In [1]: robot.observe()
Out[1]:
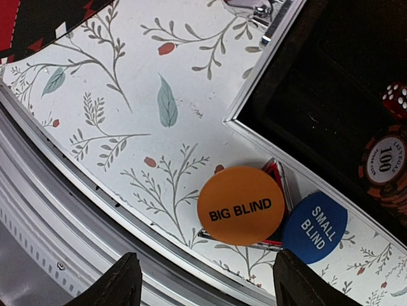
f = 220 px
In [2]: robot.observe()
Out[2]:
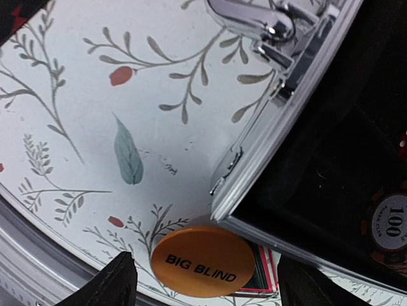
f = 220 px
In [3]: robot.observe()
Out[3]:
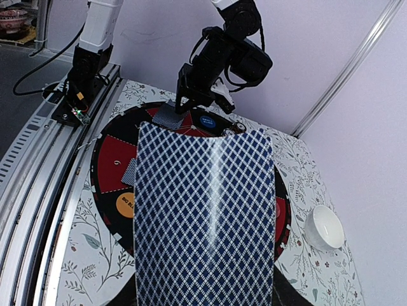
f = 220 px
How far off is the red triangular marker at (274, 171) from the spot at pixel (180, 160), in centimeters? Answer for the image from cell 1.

5.5

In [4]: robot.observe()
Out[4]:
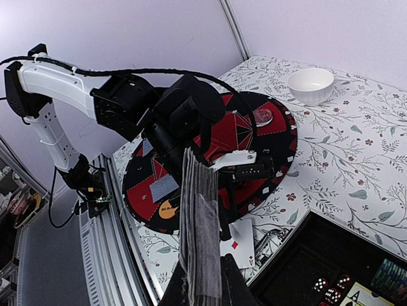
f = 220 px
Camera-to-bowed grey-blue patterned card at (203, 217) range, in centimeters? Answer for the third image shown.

7.0

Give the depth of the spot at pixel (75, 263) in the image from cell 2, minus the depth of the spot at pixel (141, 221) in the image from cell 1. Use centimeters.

-6.0

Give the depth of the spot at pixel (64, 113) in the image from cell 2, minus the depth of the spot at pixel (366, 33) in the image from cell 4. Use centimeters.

-30.1

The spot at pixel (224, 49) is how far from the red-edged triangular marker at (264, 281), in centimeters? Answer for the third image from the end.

11.8

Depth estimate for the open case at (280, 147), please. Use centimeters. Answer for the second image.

5.2

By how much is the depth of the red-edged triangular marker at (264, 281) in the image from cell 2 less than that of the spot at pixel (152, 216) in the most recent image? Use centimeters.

34.4

